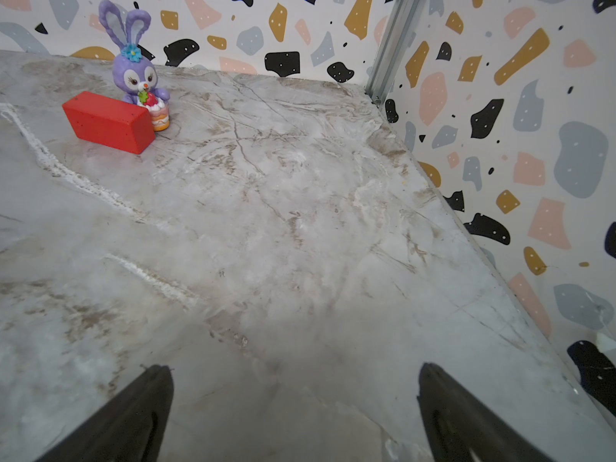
How far back from the lens is point [304, 229]?
A) 21.8 cm B) 35.1 cm
A
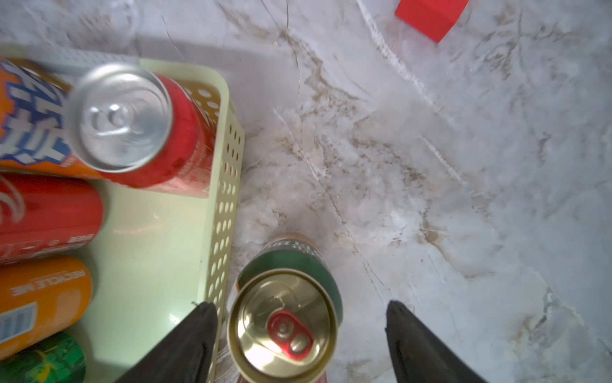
How far back from the lens is point [167, 200]?
A) 22.1 cm B) 11.0 cm
A
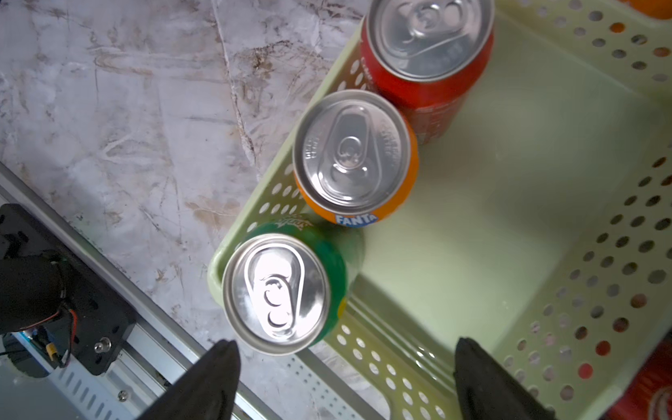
How far back from the lens is point [167, 344]?
A) 54.6 cm B) 28.5 cm C) 104.3 cm
B
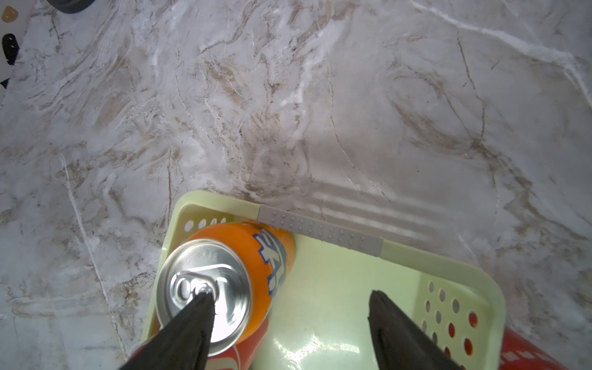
How far back from the lens is point [121, 270]?
A) 7.2 cm B) 13.6 cm C) 25.5 cm D) 47.9 cm
C
